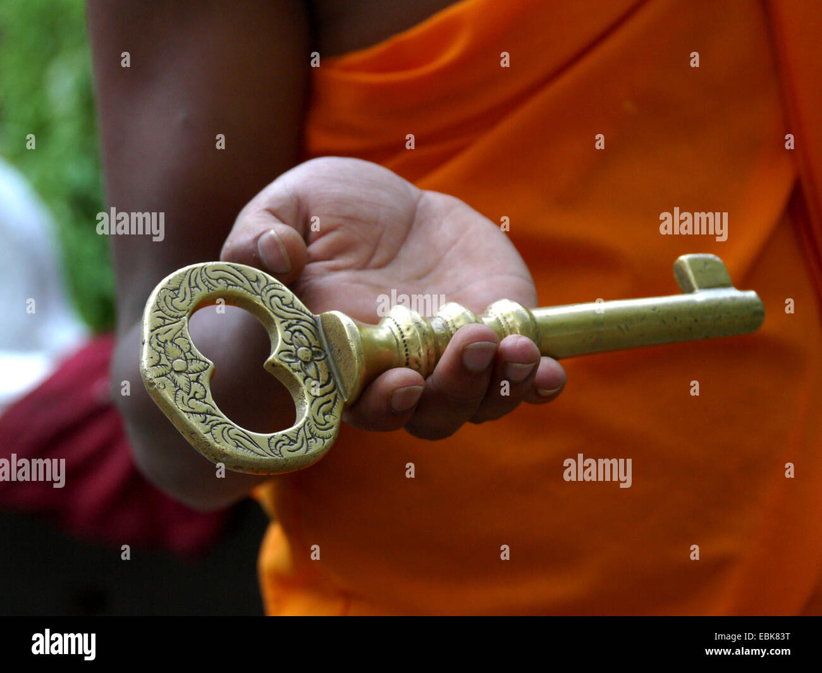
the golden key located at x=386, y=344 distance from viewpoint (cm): 47
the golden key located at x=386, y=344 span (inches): 9
